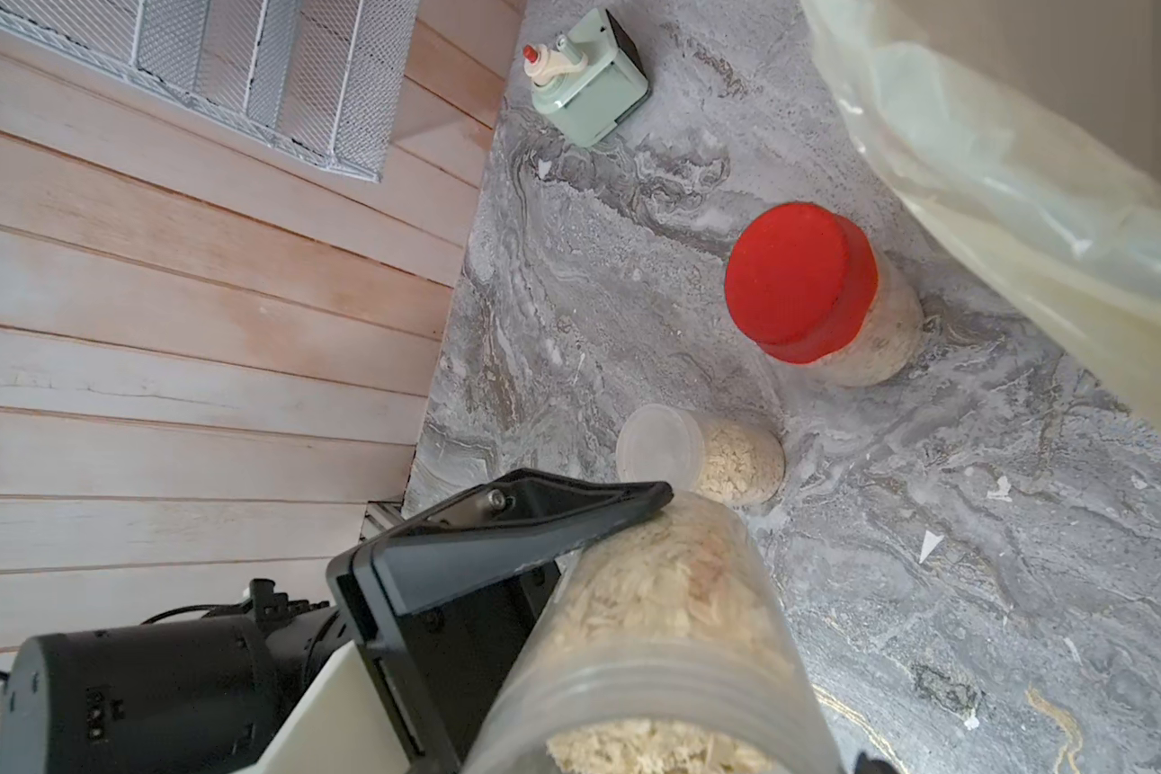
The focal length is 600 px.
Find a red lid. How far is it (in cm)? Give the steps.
Location: (801, 263)
Edges: (731, 251), (865, 313)
Apparent size = √((865 − 731)² + (313 − 251)²) = 148 px
True size ≈ 7.2 cm
Distance from the camera = focal length × true size ÷ apparent size = 600 × 7.2 ÷ 148 = 29.2 cm
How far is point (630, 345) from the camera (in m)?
0.520
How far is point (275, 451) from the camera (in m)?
0.680
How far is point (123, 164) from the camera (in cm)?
51.3
